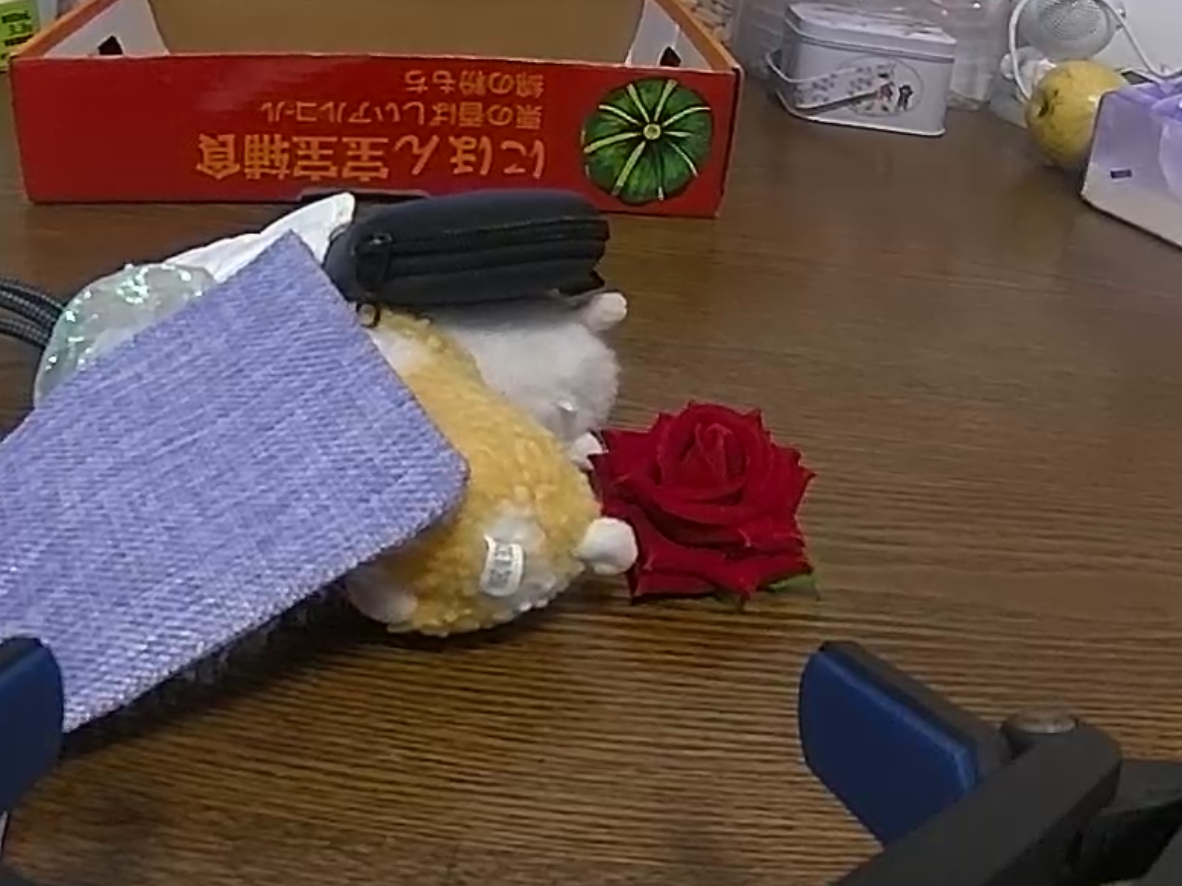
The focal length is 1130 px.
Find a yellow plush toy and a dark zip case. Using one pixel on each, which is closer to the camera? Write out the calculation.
Yellow plush toy: pixel (495, 504), depth ~ 23.2 cm
Dark zip case: pixel (480, 246), depth ~ 28.3 cm
Compare the depths: 23.2 < 28.3
Answer: yellow plush toy
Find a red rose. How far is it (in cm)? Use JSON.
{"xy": [715, 496], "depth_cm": 26.7}
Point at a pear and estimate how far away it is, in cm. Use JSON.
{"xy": [1079, 109], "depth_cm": 57.5}
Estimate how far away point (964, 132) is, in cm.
66.4
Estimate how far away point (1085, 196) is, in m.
0.557
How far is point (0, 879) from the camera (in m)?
0.064
